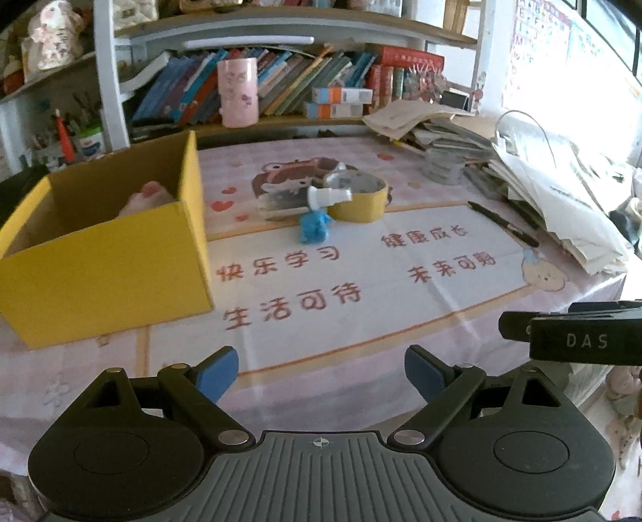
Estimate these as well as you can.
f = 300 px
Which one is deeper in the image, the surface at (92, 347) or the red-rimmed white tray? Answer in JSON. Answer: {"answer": null}
distance camera the yellow tape roll
Answer in centimeters. Answer in JSON. Answer: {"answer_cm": 36.5}
At which pixel can you see a pink cup, and how far away, in centimeters? Answer in JSON. Answer: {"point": [238, 92], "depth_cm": 53.6}
Give the pixel coordinates of a yellow cardboard box. Answer in JSON. Answer: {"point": [108, 257]}
